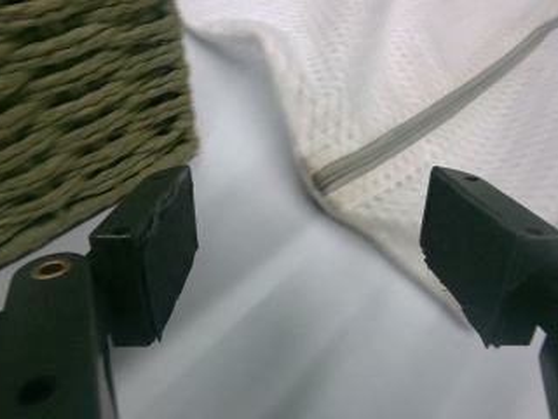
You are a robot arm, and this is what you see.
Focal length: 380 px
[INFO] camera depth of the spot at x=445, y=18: 251 mm
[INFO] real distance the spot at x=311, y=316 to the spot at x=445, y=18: 228 mm
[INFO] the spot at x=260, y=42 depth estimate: 211 mm
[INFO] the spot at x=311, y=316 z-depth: 132 mm
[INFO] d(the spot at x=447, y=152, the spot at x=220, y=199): 111 mm
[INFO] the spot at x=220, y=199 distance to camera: 155 mm
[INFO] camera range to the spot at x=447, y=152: 182 mm
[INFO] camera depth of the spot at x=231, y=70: 202 mm
